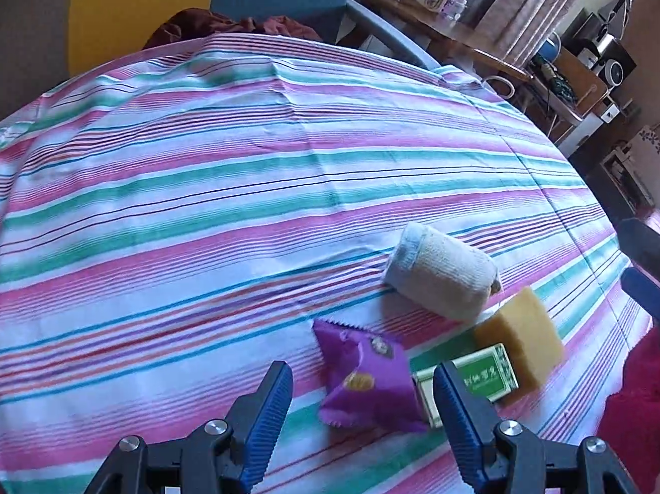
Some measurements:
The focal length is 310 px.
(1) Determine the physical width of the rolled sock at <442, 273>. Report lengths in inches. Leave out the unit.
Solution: 2.7
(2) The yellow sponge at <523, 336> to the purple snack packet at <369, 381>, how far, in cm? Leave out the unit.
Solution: 11.5
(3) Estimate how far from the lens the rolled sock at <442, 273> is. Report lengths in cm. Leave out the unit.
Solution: 18.2
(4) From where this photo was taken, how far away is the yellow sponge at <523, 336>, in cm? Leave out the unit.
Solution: 18.5
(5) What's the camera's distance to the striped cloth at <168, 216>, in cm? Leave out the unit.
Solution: 17.2
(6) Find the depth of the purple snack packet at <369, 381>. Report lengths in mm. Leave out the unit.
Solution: 137
